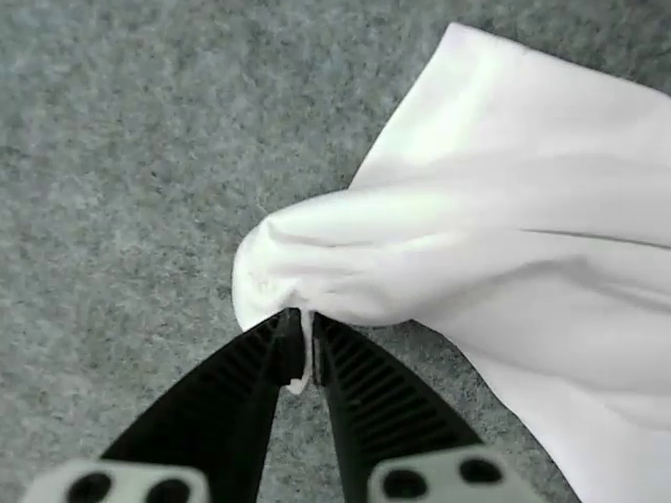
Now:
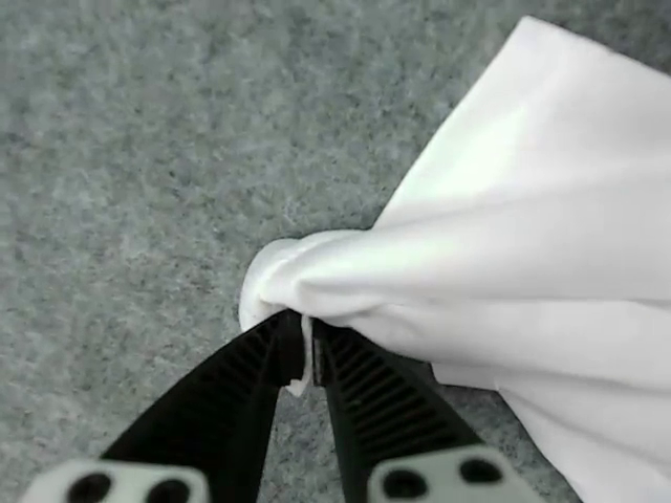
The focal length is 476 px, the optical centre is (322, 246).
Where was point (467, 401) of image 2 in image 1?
[429, 356]
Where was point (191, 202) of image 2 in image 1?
[173, 198]
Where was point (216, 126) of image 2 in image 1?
[190, 129]
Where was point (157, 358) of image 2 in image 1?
[154, 336]
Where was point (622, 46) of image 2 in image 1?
[541, 39]
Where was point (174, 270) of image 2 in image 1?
[163, 259]
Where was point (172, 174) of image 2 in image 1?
[154, 174]
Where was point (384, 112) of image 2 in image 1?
[337, 109]
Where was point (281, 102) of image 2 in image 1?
[245, 105]
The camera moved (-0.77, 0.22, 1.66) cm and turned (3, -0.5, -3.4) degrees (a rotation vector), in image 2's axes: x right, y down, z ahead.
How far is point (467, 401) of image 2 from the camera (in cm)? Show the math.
In image 1: (429, 356)
Lens distortion: small
Corrected for the turn = (429, 356) rotated by (-3, 0.5, 3.4) degrees = (427, 389)
Shift in x = 427 - 467 = -40 px
Pixels from centre = 427 - 322 = 105 px
Depth = (focal length · move right - pixels from centre · move ahead) / shift = (476 · (-0.77) - 105 · 1.66) / (-40) = (-366.52 - 174.3) / (-40) = -540.82 / (-40) = 13.5 cm
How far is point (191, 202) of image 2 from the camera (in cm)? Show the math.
In image 1: (173, 198)
Lens distortion: small
Corrected for the turn = (173, 198) rotated by (-3, 0.5, 3.4) degrees = (181, 215)
Shift in y = 215 - 202 = 13 px
Pixels from centre = 215 - 246 = -31 px
Depth = (focal length · move down - pixels from centre · move ahead) / shift = (476 · 0.22 - (-31) · 1.66) / 13 = (104.72 - (-51.46)) / 13 = 156.18 / 13 = 12.0 cm
